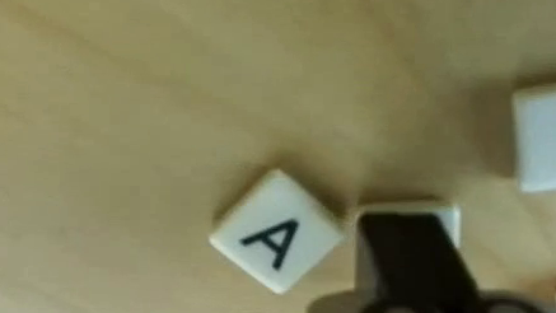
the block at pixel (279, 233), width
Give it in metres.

0.019 metres

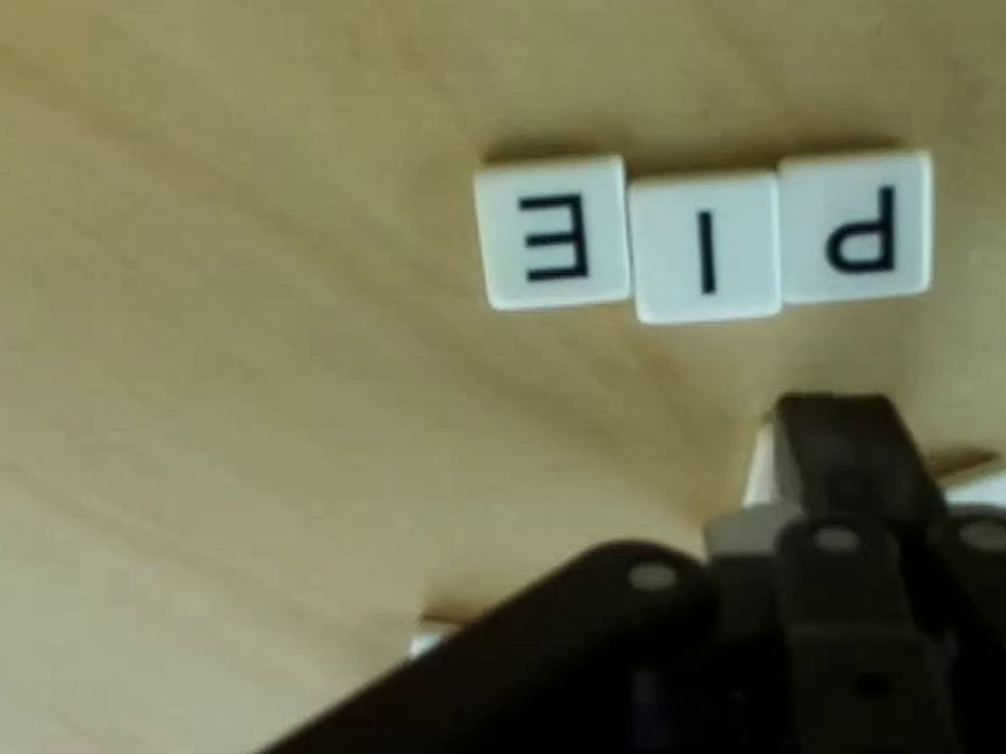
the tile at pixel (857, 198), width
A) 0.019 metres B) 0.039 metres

A) 0.019 metres

